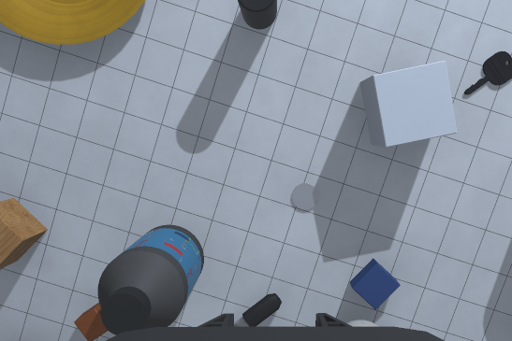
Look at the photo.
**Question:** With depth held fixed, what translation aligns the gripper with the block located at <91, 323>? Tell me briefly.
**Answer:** About 6.6 inches left and 4.4 inches down.

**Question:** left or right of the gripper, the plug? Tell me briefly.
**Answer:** Easy: left.

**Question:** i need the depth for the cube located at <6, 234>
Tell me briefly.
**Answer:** Approximately 15.3 inches.

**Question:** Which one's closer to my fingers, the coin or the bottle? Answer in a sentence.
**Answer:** The bottle is the nearer one.

